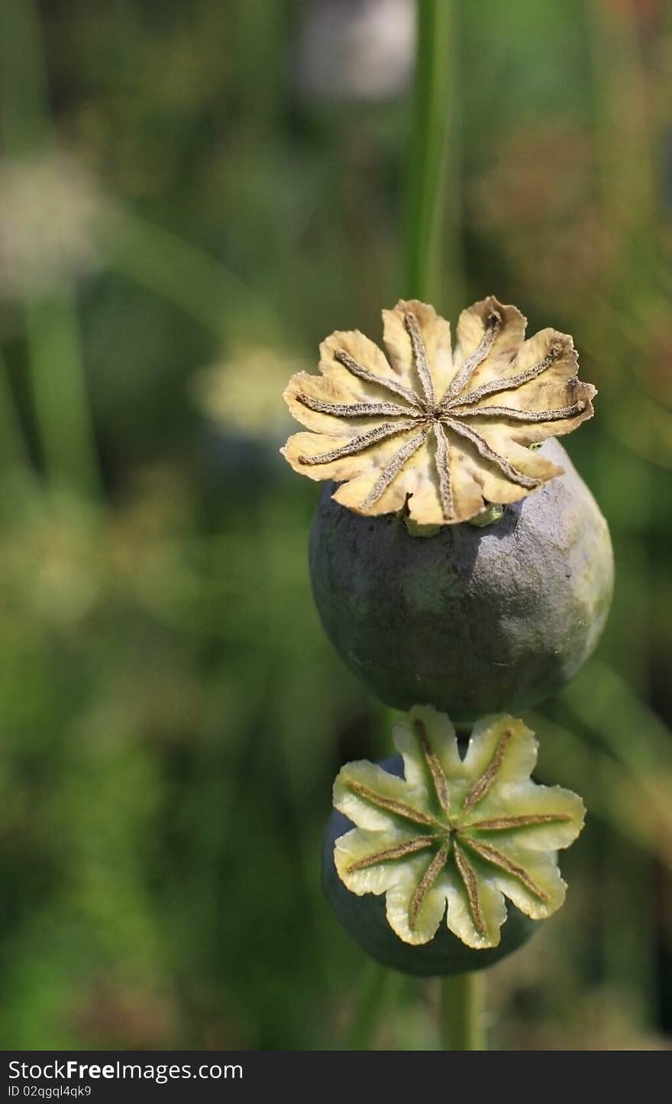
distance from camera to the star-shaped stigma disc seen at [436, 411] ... 193 mm
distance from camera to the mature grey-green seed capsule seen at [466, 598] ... 190 mm
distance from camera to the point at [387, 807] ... 199 mm
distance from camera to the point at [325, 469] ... 188 mm
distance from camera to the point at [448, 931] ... 201 mm
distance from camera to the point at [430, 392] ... 195 mm
